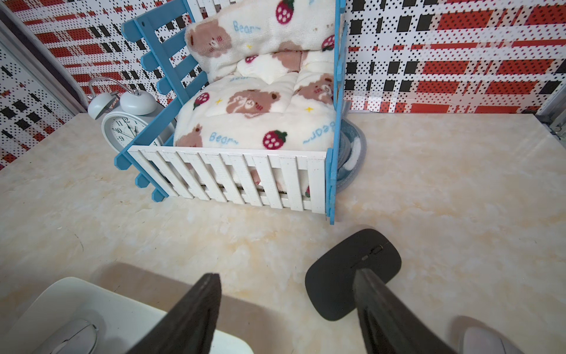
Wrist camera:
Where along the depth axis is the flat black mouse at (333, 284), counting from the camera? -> Approximately 21.9 centimeters.
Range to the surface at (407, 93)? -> Approximately 41.2 centimeters.
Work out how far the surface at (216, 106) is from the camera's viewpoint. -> Approximately 32.6 centimeters.
